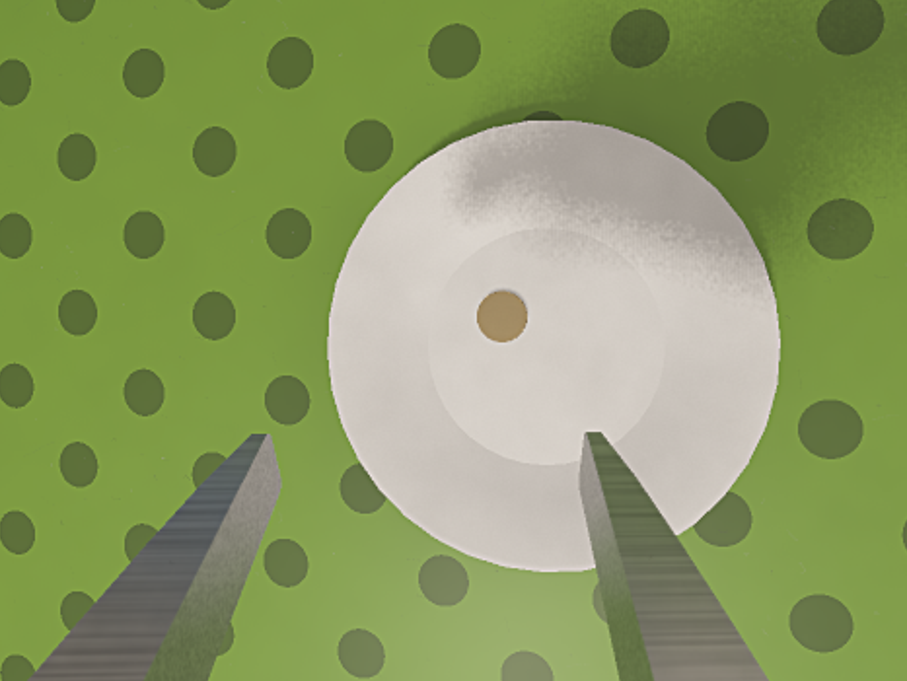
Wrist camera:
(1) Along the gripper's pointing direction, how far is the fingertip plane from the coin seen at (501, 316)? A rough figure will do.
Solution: About 12 centimeters
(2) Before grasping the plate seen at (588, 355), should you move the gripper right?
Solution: Yes
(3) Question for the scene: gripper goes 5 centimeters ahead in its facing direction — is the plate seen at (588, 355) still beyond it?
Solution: Yes
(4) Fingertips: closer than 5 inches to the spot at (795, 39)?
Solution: No
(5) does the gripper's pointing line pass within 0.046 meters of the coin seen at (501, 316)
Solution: Yes
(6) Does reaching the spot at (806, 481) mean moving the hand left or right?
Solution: Right
